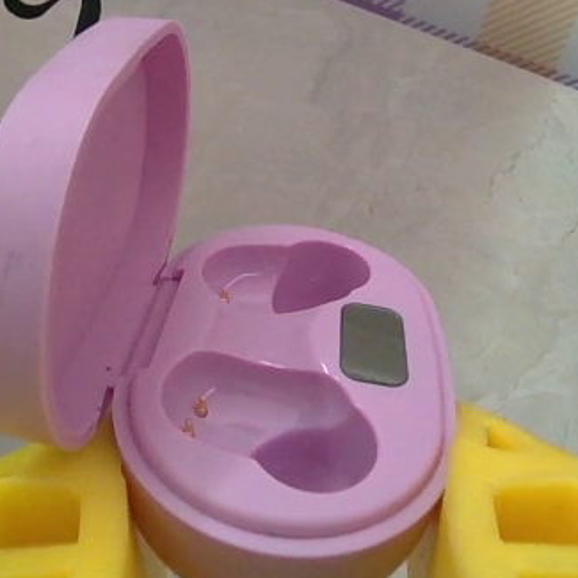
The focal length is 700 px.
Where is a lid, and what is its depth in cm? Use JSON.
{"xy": [36, 331], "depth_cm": 5.7}
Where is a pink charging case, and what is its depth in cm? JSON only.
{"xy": [265, 363], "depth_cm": 8.3}
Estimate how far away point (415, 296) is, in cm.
9.7
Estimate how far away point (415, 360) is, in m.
0.08
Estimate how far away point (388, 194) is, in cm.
49.5
